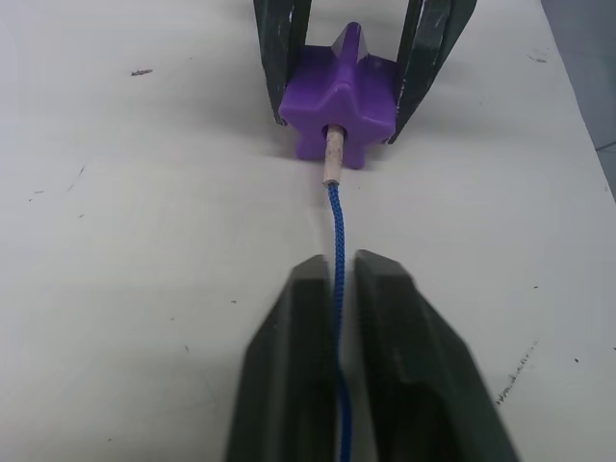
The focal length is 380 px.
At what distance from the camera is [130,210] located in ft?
0.366

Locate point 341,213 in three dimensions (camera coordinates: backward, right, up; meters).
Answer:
(-0.110, 0.010, 0.005)

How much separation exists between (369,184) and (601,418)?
0.085 meters

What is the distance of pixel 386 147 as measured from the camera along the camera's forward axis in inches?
5.10

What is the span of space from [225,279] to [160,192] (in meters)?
0.036

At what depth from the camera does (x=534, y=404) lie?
9.0 cm

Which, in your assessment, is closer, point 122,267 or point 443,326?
point 443,326

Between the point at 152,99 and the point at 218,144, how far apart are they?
0.109 feet

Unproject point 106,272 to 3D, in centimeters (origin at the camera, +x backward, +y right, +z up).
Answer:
(-10.1, -5.5, -1.2)

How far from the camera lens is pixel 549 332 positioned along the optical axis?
9.9 cm

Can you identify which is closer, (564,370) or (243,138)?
(564,370)

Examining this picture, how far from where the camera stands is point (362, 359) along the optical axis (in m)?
0.085

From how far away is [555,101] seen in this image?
0.148 meters

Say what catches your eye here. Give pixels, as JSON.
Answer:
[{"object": "dark-blue lace", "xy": [337, 226]}]

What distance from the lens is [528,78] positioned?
0.153 meters

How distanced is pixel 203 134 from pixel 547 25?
16.9 centimetres

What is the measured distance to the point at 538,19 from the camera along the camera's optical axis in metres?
0.177
